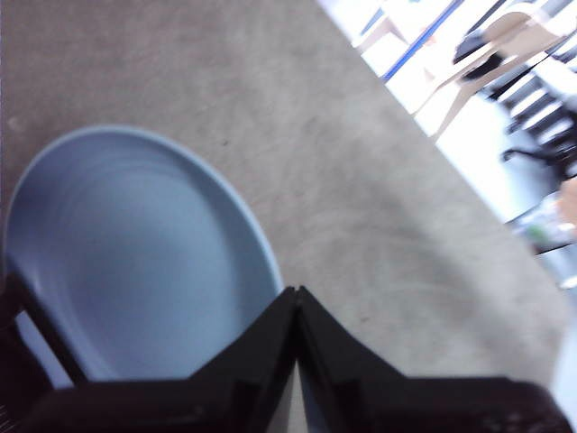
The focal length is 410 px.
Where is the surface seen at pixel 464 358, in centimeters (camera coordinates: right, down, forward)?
(20.3, 17.0, 49.4)

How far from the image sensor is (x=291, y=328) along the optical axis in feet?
0.357

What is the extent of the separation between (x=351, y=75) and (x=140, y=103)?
0.372 metres

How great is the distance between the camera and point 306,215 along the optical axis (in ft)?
1.576

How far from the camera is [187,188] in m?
0.239

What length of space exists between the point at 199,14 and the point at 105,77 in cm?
19.2

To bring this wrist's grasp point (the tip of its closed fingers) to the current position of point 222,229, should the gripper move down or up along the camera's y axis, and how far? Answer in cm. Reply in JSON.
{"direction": "up", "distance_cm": 2.2}

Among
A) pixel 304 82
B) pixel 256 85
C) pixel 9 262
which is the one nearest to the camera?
pixel 9 262

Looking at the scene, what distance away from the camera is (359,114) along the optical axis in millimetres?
634

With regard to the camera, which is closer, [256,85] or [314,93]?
[256,85]

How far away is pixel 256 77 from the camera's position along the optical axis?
0.552 metres

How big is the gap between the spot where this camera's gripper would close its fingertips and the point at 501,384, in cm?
7.3

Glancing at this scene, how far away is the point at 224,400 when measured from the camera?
5.4cm

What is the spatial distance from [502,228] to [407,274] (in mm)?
267

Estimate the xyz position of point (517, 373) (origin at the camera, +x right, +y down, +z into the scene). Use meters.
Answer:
(0.287, 0.201, 0.531)

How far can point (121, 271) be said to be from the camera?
0.839 ft

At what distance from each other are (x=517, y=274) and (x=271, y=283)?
0.546 m

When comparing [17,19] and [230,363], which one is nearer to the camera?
[230,363]

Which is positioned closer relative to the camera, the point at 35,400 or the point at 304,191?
the point at 35,400

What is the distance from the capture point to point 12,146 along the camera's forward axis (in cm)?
34.6

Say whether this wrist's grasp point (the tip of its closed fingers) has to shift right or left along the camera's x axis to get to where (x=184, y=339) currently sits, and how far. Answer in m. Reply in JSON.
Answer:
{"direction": "left", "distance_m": 0.066}

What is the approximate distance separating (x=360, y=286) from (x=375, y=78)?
0.406m

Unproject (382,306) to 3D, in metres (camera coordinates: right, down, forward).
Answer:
(0.101, 0.102, 0.471)

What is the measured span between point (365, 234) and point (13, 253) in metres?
0.366

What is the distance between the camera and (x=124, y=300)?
0.255 meters

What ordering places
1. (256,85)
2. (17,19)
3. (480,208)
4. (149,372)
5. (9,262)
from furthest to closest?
(480,208), (256,85), (17,19), (9,262), (149,372)

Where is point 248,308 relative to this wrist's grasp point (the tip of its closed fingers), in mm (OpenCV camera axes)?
(-28, 23, 110)
